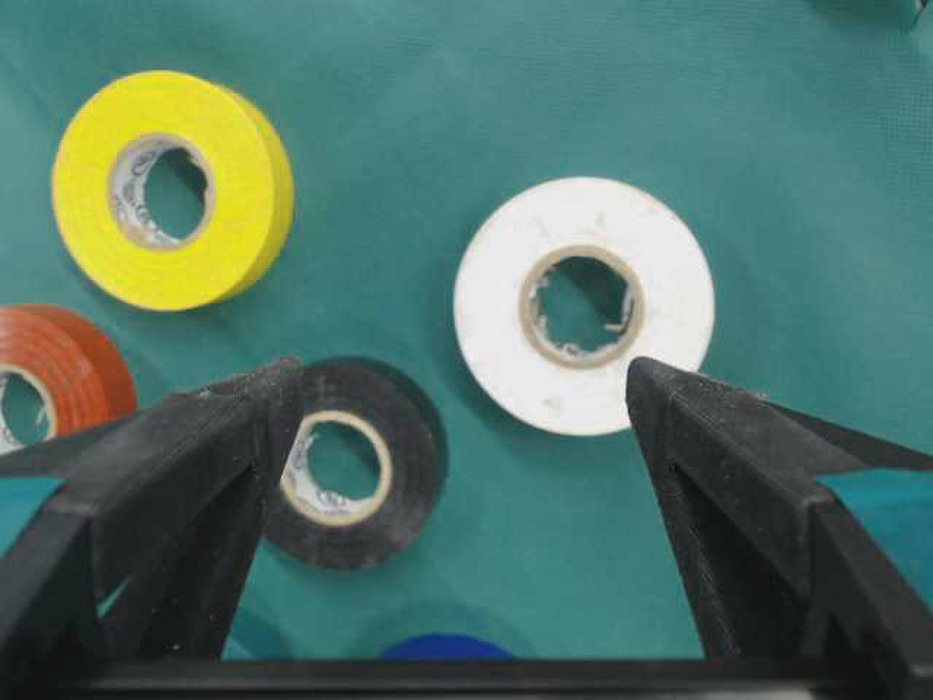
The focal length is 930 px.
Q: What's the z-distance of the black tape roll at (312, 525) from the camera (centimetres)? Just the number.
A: 29.6
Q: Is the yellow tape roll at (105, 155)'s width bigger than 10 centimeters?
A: No.
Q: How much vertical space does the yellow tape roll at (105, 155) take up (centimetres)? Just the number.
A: 1.9
